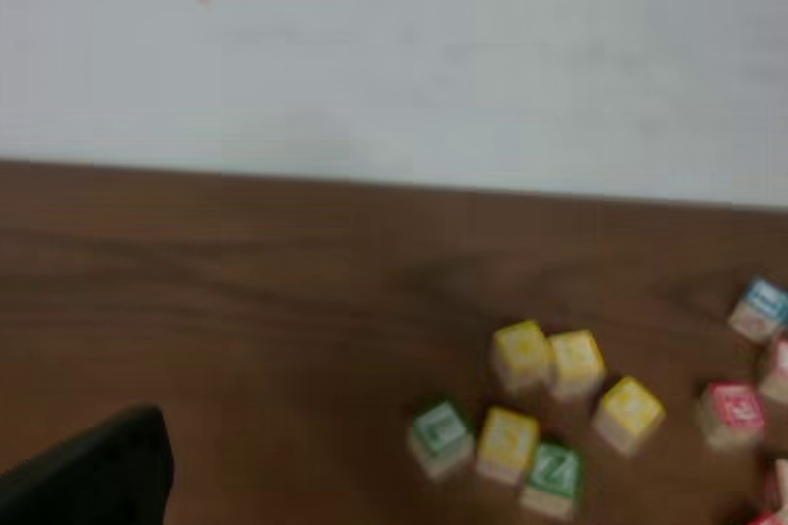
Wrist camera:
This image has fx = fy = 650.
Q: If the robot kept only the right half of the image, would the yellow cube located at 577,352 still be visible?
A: yes
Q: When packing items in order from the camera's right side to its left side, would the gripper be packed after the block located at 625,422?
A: yes
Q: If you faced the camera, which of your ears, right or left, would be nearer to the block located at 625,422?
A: left
